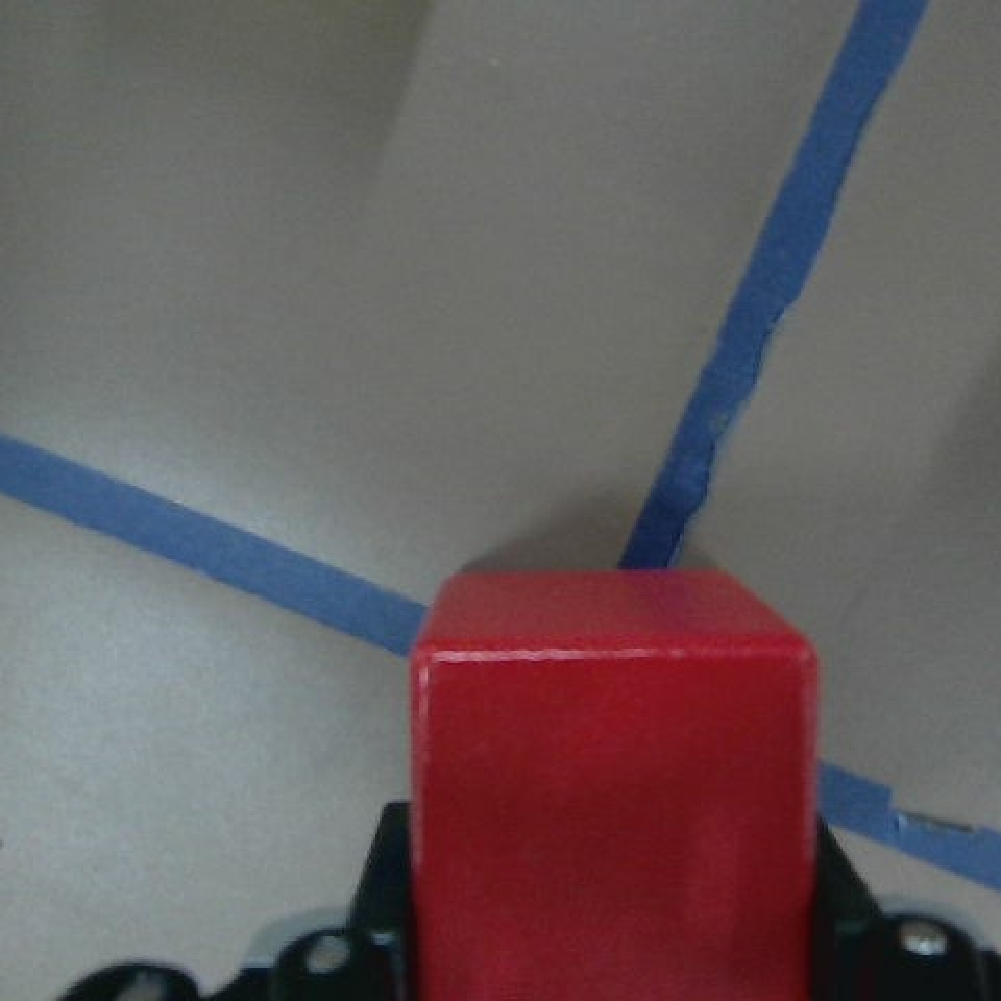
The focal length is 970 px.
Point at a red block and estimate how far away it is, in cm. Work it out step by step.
Position in the image: (612, 724)
Endpoints: (413, 786), (814, 786)
Size in pixels = 814 - 413 = 401 px
Real size: about 4.8 cm
Depth = focal length * real size / size in pixels = 970 * 4.8 / 401 = 11.6 cm
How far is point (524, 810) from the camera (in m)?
0.116
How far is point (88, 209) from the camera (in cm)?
16.1
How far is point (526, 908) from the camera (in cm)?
11.7
